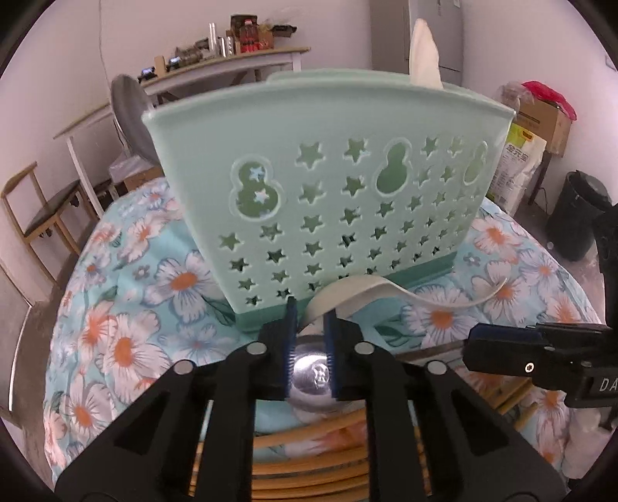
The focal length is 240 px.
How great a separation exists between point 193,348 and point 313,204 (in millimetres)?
110

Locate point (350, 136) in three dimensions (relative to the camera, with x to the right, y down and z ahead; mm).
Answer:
(14, -39, 77)

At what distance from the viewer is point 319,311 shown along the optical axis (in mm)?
117

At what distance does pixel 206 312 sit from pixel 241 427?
0.12 metres

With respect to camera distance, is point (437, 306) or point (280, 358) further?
point (437, 306)

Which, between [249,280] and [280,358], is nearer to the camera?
[280,358]

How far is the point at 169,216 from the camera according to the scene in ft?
0.70

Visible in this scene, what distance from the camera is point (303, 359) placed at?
106mm

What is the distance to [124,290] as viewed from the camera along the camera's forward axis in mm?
148

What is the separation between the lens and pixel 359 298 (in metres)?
0.13

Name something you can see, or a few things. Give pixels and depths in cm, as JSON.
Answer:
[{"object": "metal spoon", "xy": [314, 377], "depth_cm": 10.0}]

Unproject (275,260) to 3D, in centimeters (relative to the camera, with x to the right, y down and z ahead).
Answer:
(-1.7, 0.7, 11.4)

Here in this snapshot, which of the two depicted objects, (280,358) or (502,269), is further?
(502,269)

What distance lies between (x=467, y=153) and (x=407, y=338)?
0.377ft

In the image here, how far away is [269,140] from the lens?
0.07 m

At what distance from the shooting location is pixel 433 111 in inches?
2.96

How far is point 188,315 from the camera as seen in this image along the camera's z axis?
14.1 cm

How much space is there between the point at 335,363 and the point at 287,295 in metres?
0.07
